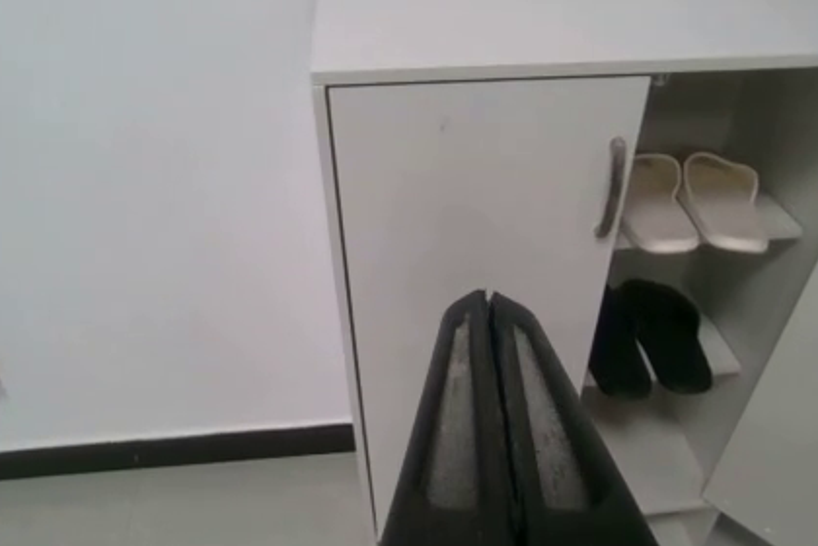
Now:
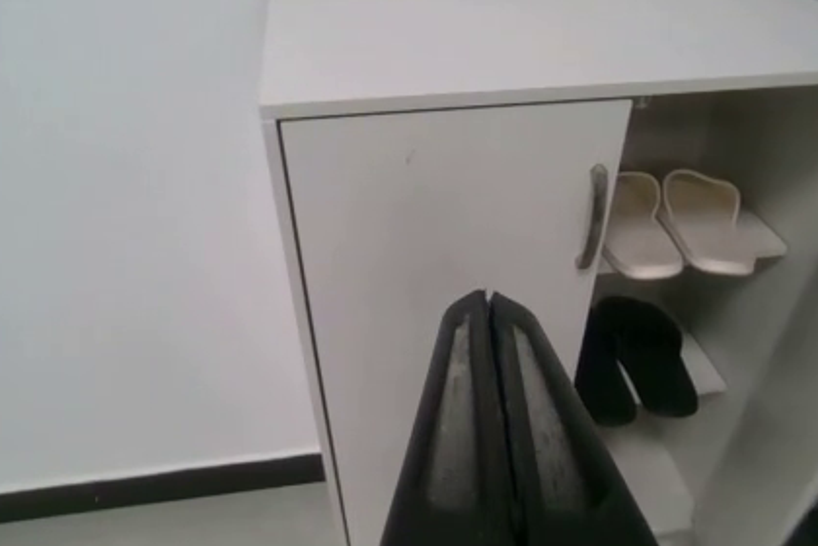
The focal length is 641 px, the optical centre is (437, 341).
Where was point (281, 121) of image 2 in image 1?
[329, 87]
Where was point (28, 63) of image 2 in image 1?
[97, 40]
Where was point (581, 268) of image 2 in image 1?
[599, 237]
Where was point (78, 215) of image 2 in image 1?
[135, 184]
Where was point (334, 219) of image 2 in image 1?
[373, 181]
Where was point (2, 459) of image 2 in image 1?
[53, 414]
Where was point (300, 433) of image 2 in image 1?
[333, 403]
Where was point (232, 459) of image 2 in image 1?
[265, 425]
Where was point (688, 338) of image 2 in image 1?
[705, 319]
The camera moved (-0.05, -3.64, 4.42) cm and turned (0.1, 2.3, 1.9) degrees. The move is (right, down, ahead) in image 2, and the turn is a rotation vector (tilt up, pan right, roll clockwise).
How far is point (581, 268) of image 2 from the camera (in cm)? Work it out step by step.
Same point in image 1: (599, 237)
Lens distortion: small
Without the rotation = (599, 237) rotated by (-0.1, -2.3, -1.9) degrees = (568, 234)
Shift in y = 234 - 268 = -34 px
Pixels from centre = 234 - 341 = -107 px
Depth = (focal length × move down - pixels from centre × move ahead) / shift = (641 × (-3.64) - (-107) × 4.42) / (-34) = (-2333.24 - (-472.94)) / (-34) = -1860.3 / (-34) = 54.7 cm
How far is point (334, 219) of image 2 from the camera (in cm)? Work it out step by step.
Same point in image 1: (373, 181)
Lens distortion: small
Without the rotation = (373, 181) rotated by (-0.1, -2.3, -1.9) degrees = (342, 184)
Shift in y = 184 - 219 = -35 px
Pixels from centre = 184 - 341 = -157 px
Depth = (focal length × move down - pixels from centre × move ahead) / shift = (641 × (-3.64) - (-157) × 4.42) / (-35) = (-2333.24 - (-693.94)) / (-35) = -1639.3 / (-35) = 46.8 cm
